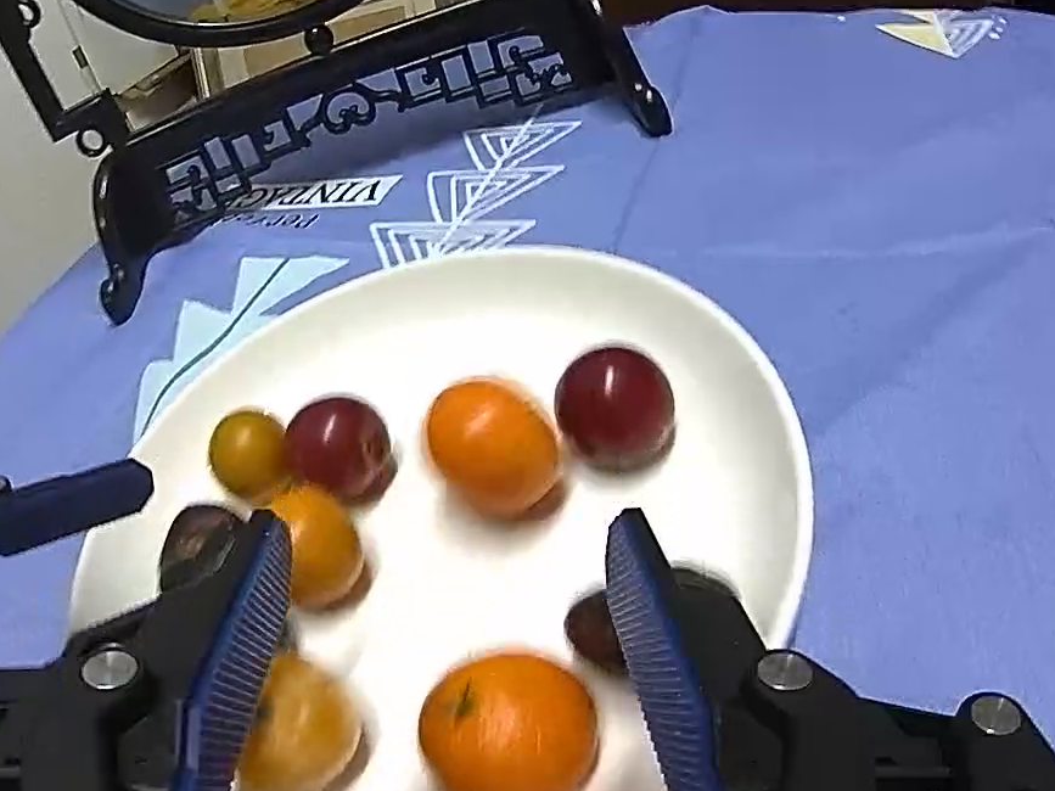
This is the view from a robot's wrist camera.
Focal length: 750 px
**If you rotated this photo by 180 degrees, would the orange at (510, 724) be the lower of the two, compared with the dark fruit at (612, 400)?
(1) yes
(2) no**
2

**Subtracting the camera distance of the dark fruit at (612, 400) from that of the orange at (510, 724), is the result negative or positive?
(1) negative
(2) positive**
1

